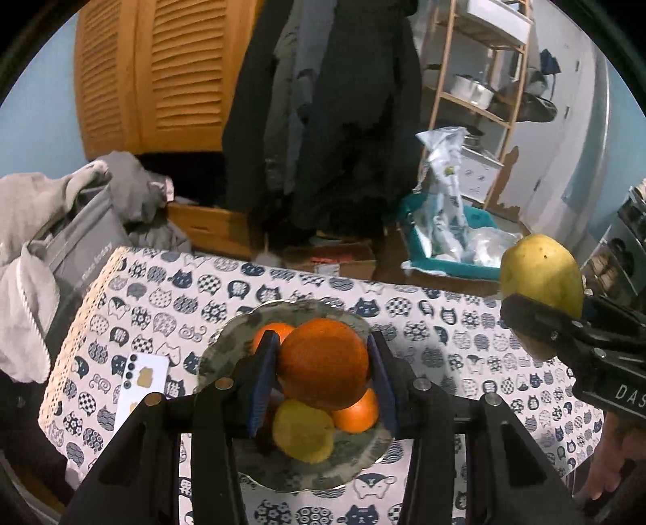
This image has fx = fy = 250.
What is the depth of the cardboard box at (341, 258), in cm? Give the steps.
Physical span ≈ 30.8 cm
Edges: (283, 251), (376, 263)
Span in the image = sqrt((376 - 283)^2 + (263 - 251)^2) = 94 px
Depth = focal length * physical span / span in the image = 250 * 30.8 / 94 = 81.9 cm
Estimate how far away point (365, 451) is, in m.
0.241
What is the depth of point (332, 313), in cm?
33.9
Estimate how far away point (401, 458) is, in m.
0.226
